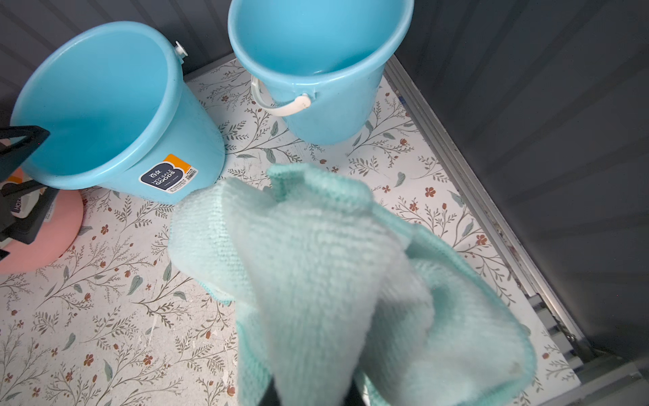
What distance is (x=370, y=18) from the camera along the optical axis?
0.31 m

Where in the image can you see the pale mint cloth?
(316, 263)

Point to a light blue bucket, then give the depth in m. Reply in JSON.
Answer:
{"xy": [98, 105], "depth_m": 0.372}

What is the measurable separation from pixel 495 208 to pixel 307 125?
0.33 m

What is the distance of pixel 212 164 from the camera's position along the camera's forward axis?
1.249 ft

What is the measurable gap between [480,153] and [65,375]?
2.446ft

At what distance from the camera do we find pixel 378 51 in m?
0.23

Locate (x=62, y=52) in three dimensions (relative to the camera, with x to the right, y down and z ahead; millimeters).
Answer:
(-362, -195, 324)

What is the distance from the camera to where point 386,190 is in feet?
1.25

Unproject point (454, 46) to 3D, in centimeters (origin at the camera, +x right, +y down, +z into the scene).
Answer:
(20.9, -21.3, 33.9)

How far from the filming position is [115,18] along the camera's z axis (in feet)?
1.31

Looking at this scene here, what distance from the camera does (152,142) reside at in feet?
0.84

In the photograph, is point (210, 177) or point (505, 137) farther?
point (210, 177)

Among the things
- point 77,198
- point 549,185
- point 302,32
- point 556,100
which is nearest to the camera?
point 556,100

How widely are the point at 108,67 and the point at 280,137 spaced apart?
0.28 meters

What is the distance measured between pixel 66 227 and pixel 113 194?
85 mm

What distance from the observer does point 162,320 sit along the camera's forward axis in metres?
0.37

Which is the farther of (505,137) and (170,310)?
(170,310)

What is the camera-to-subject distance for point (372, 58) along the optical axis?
23.1 cm
